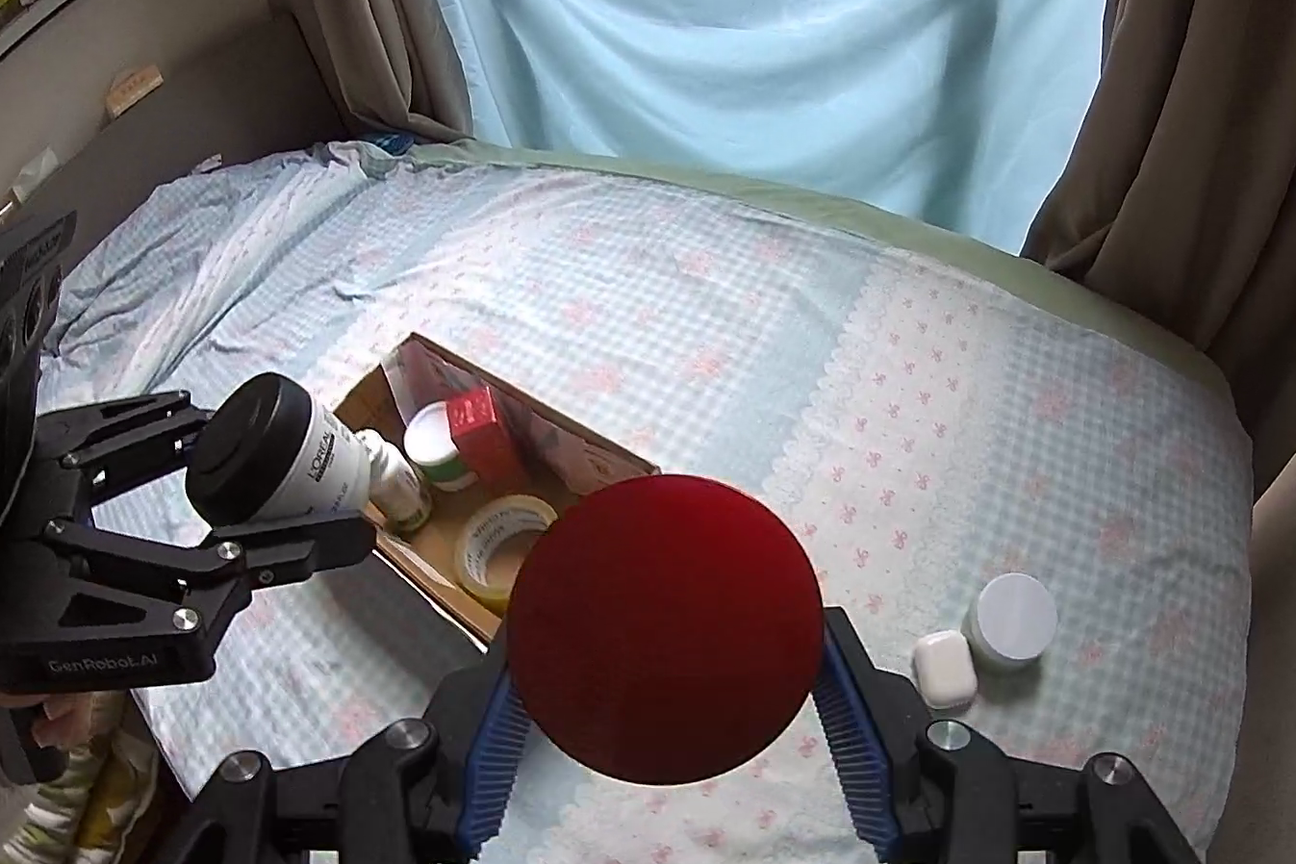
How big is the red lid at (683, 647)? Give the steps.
Real size ≈ 5.2 cm
Edge pixels: (558, 522), (774, 738)
Size in the image = √((774 - 558)² + (738 - 522)²) = 305 px
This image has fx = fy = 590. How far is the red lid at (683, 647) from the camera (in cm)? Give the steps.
Depth = focal length · real size / size in the image = 590 · 5.2 / 305 = 10.1 cm
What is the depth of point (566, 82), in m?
1.03
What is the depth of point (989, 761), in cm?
6.2
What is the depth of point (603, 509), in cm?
9.8
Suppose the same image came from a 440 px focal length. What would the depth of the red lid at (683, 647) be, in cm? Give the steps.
Depth = focal length · real size / size in the image = 440 · 5.2 / 305 = 7.5 cm
